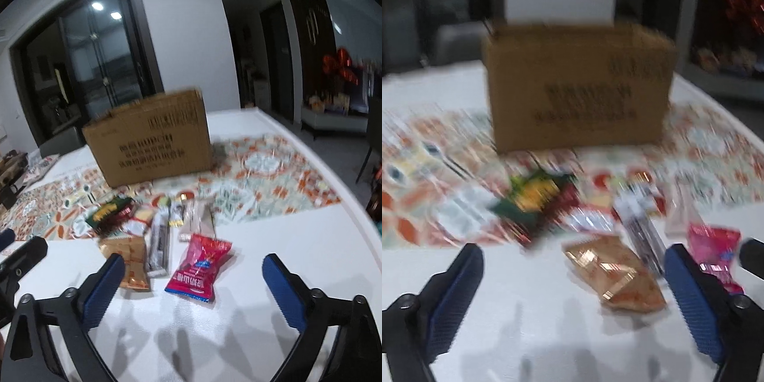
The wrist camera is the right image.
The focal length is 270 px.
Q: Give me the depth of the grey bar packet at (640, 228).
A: 25.0 centimetres
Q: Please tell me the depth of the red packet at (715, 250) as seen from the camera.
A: 22.2 centimetres
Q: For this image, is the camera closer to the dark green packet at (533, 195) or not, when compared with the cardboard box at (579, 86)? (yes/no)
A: yes
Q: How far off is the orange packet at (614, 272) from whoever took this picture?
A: 19.0 centimetres
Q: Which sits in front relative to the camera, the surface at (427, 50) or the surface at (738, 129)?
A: the surface at (738, 129)
